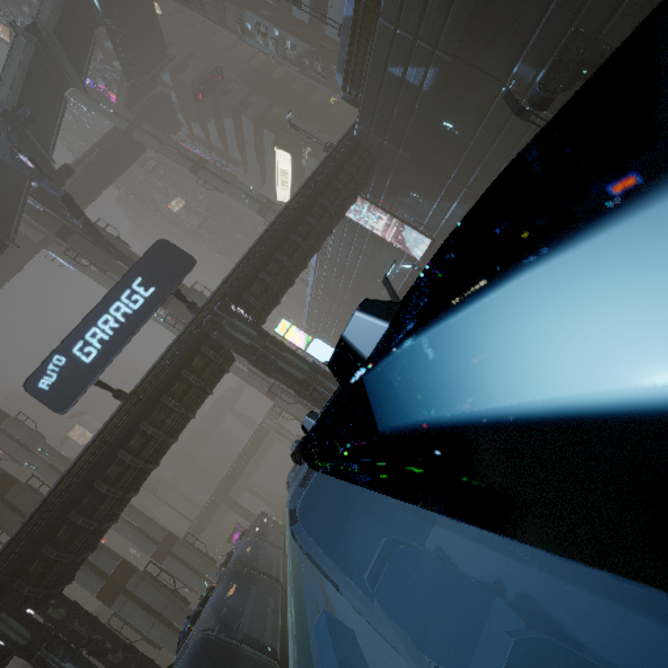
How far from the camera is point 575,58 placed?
42.8ft

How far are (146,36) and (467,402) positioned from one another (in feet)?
168

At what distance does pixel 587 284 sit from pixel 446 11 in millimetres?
19823

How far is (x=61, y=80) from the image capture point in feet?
105

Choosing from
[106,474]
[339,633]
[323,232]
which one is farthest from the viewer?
[323,232]

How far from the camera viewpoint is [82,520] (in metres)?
16.8

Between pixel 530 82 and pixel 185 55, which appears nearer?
pixel 530 82

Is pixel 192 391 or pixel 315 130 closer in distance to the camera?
pixel 192 391

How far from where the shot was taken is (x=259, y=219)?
242 ft

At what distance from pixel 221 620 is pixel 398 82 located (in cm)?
2357

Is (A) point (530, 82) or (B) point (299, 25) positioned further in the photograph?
(B) point (299, 25)

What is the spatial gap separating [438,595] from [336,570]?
27.6 metres

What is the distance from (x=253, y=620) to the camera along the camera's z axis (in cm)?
2061

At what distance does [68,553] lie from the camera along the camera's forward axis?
16.8 m

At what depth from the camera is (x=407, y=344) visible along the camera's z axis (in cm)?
55

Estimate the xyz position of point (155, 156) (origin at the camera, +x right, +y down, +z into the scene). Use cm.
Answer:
(-3305, -3300, 7620)

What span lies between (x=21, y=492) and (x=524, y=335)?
33074 millimetres

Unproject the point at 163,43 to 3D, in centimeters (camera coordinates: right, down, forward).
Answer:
(-1727, -2945, 4096)

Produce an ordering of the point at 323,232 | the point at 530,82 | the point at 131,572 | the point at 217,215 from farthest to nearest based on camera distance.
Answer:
the point at 217,215 → the point at 131,572 → the point at 323,232 → the point at 530,82

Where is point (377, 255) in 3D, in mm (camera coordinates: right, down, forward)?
(3501, -6402, 33407)

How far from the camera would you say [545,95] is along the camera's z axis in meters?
12.4

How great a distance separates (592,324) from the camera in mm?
256

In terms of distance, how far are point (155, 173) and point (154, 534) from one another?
6385 centimetres
